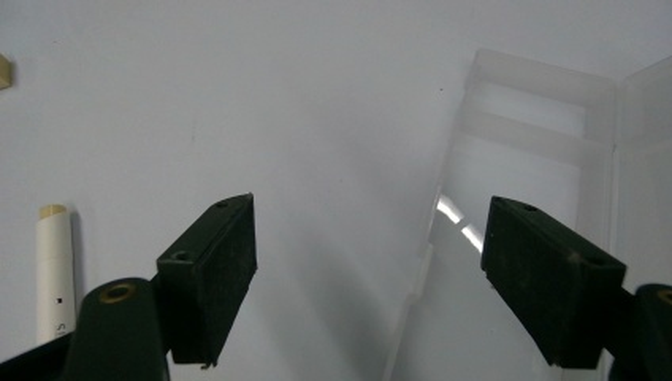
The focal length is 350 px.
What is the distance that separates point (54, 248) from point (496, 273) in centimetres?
18.1

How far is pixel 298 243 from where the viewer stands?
16.3 centimetres

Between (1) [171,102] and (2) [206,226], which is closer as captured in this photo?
(2) [206,226]

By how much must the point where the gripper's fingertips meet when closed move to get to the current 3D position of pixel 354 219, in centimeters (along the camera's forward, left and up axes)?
(5.5, 0.0, -0.8)

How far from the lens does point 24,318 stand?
0.498ft

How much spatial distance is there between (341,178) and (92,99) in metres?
0.157

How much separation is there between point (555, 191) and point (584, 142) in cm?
3.7

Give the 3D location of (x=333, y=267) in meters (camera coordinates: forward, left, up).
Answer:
(0.158, 0.001, -0.035)

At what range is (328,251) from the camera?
0.161 metres

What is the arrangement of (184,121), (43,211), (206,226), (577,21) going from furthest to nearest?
(577,21) > (184,121) > (43,211) > (206,226)

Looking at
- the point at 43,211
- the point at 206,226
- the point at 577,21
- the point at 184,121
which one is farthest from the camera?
the point at 577,21

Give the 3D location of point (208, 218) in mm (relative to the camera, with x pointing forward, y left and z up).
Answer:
(83, 31, -7)

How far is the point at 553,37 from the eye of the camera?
215mm

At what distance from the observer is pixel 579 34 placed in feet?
0.708

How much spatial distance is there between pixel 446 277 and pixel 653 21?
0.723 feet

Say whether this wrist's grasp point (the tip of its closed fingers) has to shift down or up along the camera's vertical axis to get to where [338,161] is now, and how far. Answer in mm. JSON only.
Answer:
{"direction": "up", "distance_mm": 22}

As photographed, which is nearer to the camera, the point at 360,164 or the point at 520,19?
the point at 360,164

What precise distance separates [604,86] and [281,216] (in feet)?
0.651

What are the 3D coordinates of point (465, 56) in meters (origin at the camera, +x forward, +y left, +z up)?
(0.211, -0.080, 0.082)

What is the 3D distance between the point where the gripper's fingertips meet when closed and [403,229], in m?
0.059

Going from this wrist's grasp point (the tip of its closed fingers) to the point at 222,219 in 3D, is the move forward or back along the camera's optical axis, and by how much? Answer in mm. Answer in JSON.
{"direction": "back", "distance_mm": 31}

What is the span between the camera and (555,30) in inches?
8.57

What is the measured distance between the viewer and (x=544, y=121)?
0.189 metres

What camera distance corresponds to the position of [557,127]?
0.187 metres

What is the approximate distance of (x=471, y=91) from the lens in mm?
199

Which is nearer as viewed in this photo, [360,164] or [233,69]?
[360,164]

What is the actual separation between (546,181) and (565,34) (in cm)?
11.0
